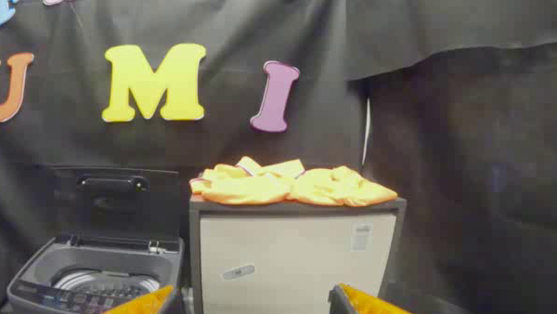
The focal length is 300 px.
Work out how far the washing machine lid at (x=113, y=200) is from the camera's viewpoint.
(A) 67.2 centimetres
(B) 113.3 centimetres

(A)

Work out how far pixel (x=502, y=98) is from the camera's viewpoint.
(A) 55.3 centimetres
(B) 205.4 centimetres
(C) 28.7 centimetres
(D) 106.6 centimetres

(A)

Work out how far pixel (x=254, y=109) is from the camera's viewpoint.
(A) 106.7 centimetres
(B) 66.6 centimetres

(A)

